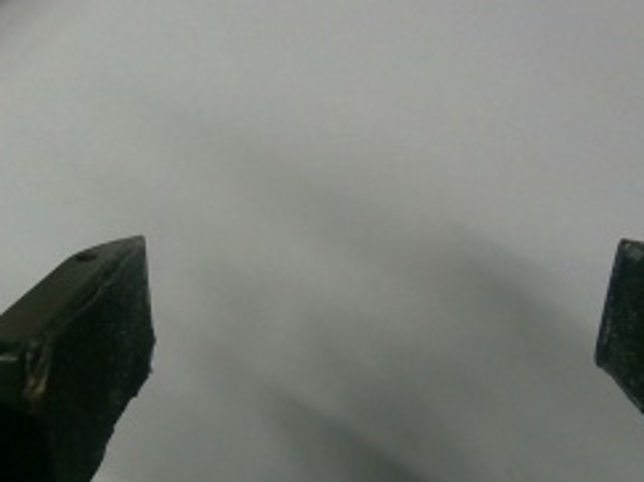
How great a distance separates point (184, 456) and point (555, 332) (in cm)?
9.9

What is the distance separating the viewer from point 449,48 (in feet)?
0.626

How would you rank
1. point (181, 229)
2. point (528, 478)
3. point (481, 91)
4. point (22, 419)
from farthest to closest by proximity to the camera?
point (481, 91)
point (181, 229)
point (528, 478)
point (22, 419)

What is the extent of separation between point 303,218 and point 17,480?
10.8 centimetres

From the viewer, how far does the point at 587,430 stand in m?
0.141

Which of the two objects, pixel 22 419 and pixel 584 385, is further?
pixel 584 385

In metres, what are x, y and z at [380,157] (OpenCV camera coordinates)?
(0.017, -0.025, 0.172)

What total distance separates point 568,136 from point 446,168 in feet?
0.134

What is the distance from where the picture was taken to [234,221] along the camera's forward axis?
0.162m

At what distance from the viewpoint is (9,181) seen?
0.541 feet

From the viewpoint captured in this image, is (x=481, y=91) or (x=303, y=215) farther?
(x=481, y=91)

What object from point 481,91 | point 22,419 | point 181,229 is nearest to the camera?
point 22,419

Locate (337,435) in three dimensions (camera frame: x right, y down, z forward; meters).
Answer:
(0.004, 0.047, 0.139)

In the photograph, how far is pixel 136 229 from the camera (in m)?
0.160

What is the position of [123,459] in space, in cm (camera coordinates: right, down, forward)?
(-4.7, 5.2, 13.5)

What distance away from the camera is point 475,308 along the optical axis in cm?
15.3

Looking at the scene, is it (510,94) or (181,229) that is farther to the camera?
(510,94)

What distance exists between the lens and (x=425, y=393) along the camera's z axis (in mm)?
144

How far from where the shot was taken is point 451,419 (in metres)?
0.141

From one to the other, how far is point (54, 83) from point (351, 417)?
0.135 m

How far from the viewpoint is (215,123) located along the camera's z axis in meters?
0.175

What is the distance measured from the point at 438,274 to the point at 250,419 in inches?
2.46

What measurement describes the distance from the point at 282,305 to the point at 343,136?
0.057 meters
